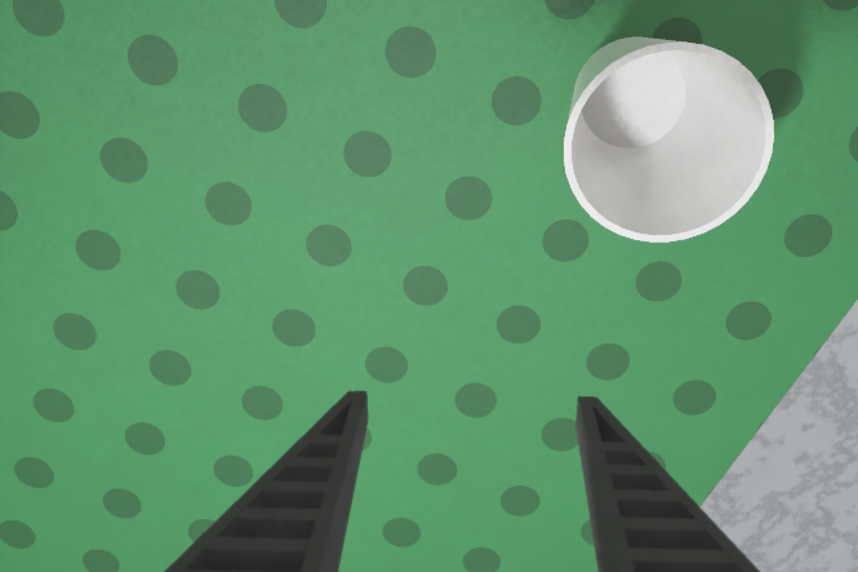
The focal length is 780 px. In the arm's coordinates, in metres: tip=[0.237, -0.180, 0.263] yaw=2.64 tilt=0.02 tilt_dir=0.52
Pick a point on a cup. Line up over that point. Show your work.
Cup: pixel (666, 138)
Going straight down, the gripper lands at: (481, 118)
Gap right in the picture ≈ 0.090 m
Gap up in the picture ≈ -0.006 m
Picture right, in the arm's axes = (cos(yaw), sin(yaw)) = (cos(2.64), sin(2.64)) = (-0.877, 0.481)
Picture up, in the arm's axes = (-sin(yaw), cos(yaw)) = (-0.481, -0.877)
Move = gap right × picture right + gap up × picture up = 0.090 × (-0.877, 0.481) + (-0.006) × (-0.481, -0.877) = (-0.076, 0.049) m
Target = tip + move = (0.237, -0.180) + (-0.076, 0.049) = (0.161, -0.131) m
Distance to move = √((-0.076)² + 0.049²) = 0.090 m
Lined up already (within 0.02 m)? 0.090 ≥ 0.02, so no
